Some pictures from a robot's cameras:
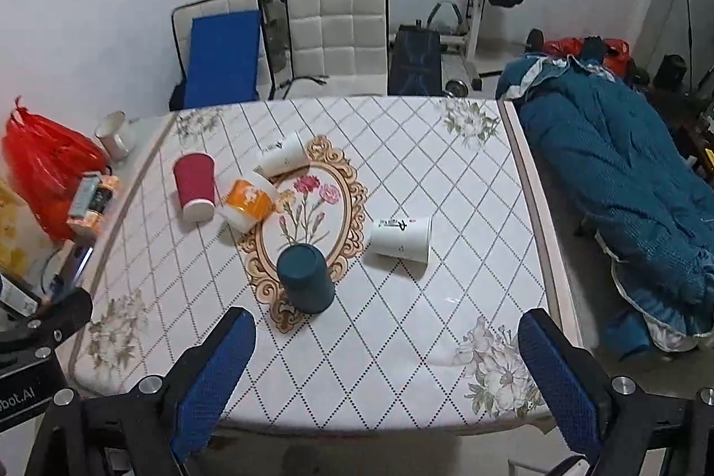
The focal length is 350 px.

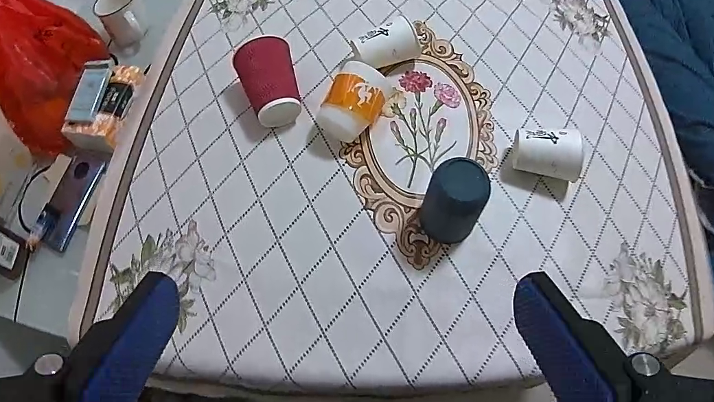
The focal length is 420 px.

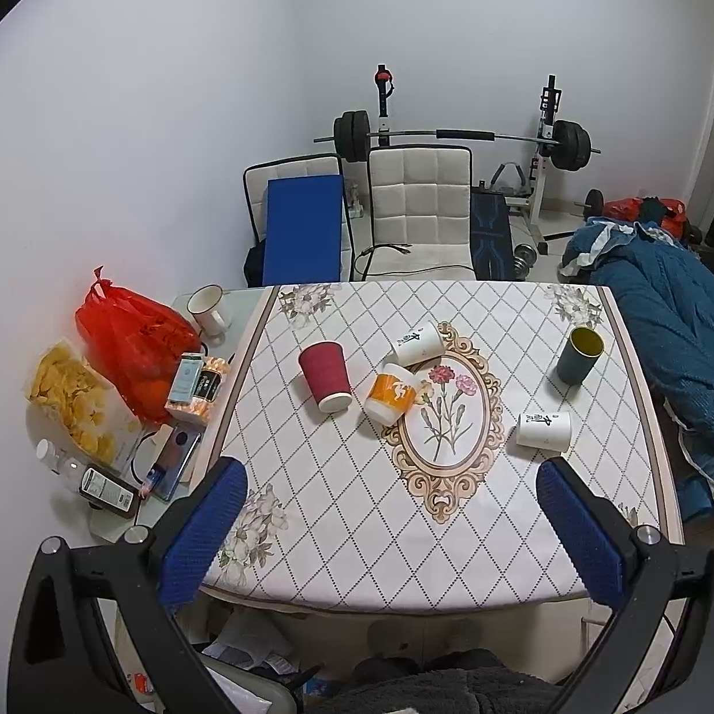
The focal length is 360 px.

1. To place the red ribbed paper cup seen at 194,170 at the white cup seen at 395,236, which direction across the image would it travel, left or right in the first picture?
Right
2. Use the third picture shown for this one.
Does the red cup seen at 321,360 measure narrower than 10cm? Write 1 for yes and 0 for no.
1
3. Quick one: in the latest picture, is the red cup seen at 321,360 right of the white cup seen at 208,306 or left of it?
Right
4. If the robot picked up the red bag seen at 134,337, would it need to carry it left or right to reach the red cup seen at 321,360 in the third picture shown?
Right
